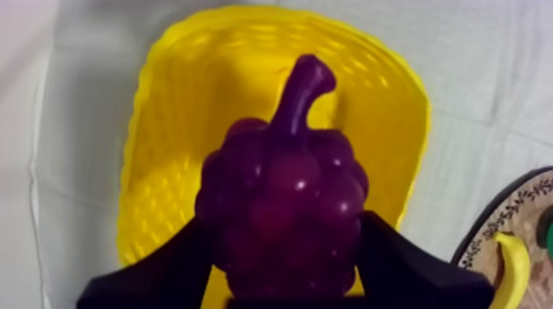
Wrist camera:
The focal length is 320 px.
Question: Who's closer to the camera, the spot at 163,31 or the yellow basket at 160,123?
Answer: The yellow basket at 160,123 is nearer.

Question: The spot at 508,259 or the spot at 60,274, which one's closer?
Answer: Pretty sure it's the spot at 508,259.

Question: Distance of the spot at 34,249 from camera < 54 cm? Reply YES or NO.
Answer: YES

Question: Depth to the spot at 498,34, please. [cm]
Answer: I'd say 27.8 cm.

Question: Find the distance between the yellow basket at 160,123 and the spot at 163,31. [cm]
Answer: 12.2 cm or so.

Question: So is the spot at 211,84 further from the camera than 16 cm, would you say? Reply YES or NO.
Answer: YES

Question: What depth would a depth sensor at the camera report for the spot at 495,187, in cm?
Answer: Approximately 30.8 cm.

Question: Quick check: how far is the spot at 498,34 from the spot at 508,259, in cm?
Answer: ~26.8 cm

